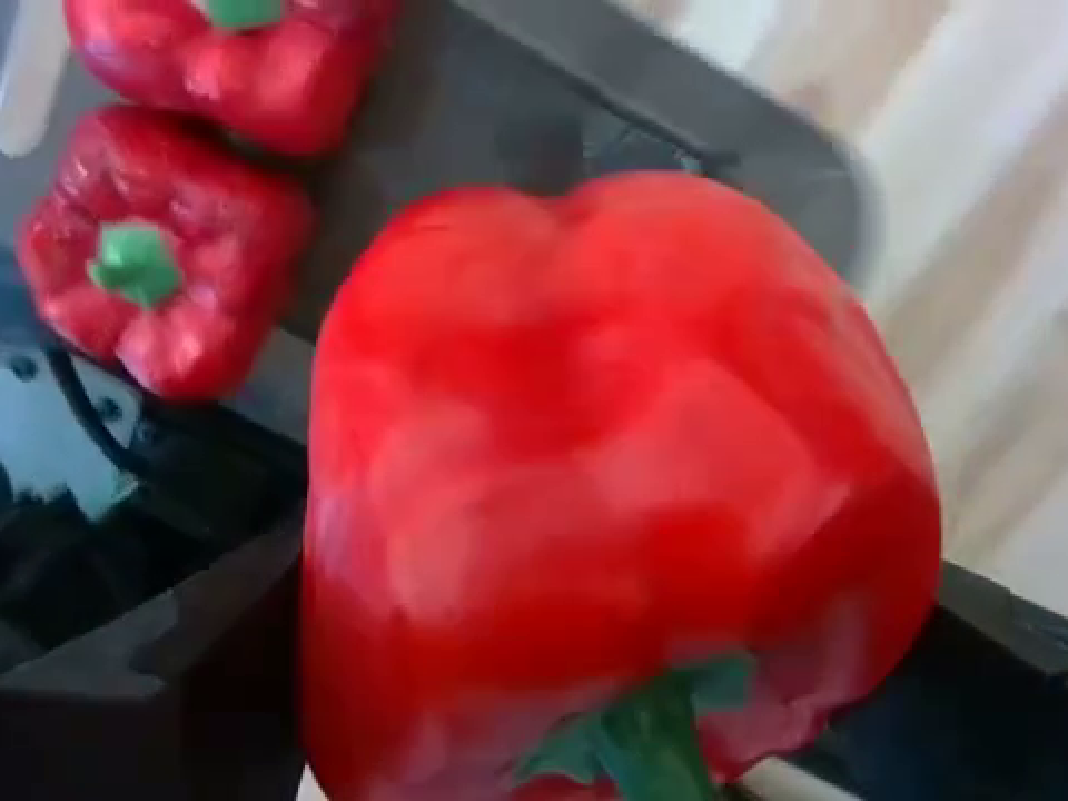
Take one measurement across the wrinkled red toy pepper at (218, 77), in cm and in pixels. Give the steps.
True size ≈ 6.4 cm
Edges: (99, 77), (370, 77)
Apparent size = 370 - 99 = 271 px
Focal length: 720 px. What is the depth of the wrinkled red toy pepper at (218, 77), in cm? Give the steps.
Depth = focal length × true size / apparent size = 720 × 6.4 / 271 = 17.0 cm
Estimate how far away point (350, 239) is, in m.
0.244
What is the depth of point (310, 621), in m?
0.072
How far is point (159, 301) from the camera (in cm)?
18.5
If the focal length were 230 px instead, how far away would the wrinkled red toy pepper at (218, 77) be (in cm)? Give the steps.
Depth = focal length × true size / apparent size = 230 × 6.4 / 271 = 5.4 cm
